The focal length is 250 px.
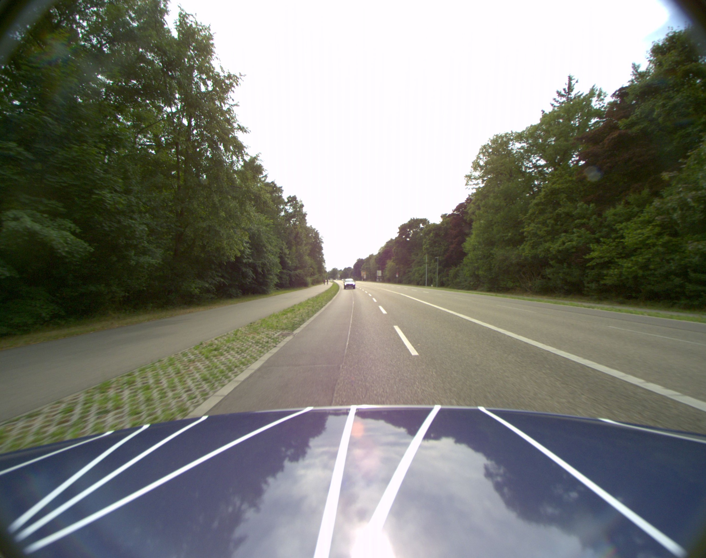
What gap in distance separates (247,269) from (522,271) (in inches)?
1003

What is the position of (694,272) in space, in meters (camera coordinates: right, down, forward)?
(15.90, -0.43, 11.57)

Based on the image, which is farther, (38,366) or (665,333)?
(665,333)

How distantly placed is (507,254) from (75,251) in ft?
91.9

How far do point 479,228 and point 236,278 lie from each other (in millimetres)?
25020

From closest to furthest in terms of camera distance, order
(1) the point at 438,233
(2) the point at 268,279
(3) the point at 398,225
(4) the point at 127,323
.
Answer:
1. (4) the point at 127,323
2. (2) the point at 268,279
3. (1) the point at 438,233
4. (3) the point at 398,225

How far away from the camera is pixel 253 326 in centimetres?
882

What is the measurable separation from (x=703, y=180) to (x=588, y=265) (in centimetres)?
566

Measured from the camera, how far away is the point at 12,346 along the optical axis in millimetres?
6180

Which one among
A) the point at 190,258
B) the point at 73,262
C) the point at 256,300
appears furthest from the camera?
the point at 256,300

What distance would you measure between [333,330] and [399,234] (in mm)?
66607

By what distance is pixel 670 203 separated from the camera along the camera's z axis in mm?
11478

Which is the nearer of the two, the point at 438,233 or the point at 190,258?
the point at 190,258

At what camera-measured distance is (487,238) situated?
86.2 feet

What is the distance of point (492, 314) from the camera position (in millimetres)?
10154

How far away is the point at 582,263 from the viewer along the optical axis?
15.9 metres

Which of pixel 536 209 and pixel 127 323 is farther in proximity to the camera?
pixel 536 209

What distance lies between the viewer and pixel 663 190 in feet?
44.0

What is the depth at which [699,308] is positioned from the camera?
1156cm

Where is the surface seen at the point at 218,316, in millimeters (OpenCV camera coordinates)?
(-6156, 1573, 11188)

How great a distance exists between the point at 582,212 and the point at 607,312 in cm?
907

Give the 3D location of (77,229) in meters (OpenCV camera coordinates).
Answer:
(-9.25, -1.74, 8.27)

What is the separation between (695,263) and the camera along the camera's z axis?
10810mm
